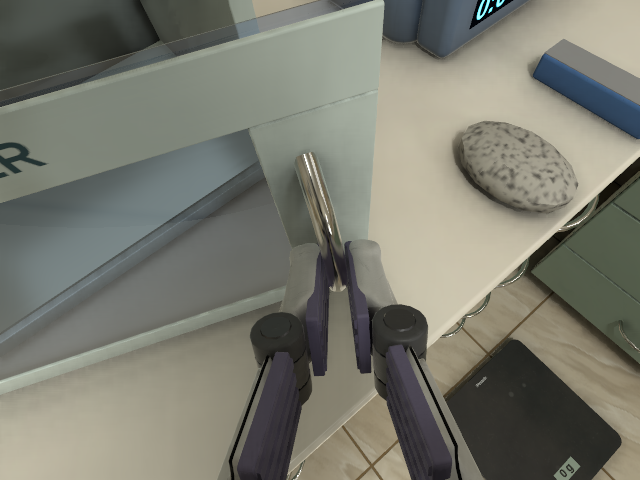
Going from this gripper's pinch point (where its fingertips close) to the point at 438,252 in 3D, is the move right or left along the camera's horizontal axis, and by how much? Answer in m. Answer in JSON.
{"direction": "right", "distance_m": 0.069}

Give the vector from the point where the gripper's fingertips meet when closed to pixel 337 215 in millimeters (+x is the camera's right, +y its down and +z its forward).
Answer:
(1, -28, 20)

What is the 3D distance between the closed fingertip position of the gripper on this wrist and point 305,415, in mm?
100

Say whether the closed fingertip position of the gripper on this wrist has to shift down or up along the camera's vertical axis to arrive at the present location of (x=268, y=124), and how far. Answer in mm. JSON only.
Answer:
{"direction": "up", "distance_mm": 50}

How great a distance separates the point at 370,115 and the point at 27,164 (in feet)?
0.29

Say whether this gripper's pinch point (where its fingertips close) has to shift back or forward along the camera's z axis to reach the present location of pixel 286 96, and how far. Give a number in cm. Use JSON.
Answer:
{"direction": "back", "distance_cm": 4.1}

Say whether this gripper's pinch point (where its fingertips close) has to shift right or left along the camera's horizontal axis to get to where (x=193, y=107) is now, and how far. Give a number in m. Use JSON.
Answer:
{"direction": "left", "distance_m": 0.037}

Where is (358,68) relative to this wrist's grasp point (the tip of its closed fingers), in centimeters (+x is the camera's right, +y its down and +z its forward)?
(0.3, -6.2, -4.2)

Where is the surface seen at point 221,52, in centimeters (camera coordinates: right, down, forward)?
(-2.1, -4.0, 7.9)

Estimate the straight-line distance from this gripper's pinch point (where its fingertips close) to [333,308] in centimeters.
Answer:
9.1

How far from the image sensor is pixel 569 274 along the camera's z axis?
32.49 inches

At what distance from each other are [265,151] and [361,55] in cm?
3.7

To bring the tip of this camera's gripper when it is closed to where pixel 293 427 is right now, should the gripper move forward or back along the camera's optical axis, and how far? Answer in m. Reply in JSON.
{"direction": "back", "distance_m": 0.039}

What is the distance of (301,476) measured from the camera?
0.87m

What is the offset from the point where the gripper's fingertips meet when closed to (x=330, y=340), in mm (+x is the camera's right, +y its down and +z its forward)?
(0, 41, 79)

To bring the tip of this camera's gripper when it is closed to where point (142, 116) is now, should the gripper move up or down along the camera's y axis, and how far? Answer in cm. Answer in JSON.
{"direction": "up", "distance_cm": 4.7}

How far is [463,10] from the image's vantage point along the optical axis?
0.896 ft

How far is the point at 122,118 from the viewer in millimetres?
85

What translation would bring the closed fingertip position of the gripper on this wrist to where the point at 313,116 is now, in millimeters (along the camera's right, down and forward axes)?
(-8, -53, -32)

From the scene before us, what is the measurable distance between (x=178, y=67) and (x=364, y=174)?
74 mm
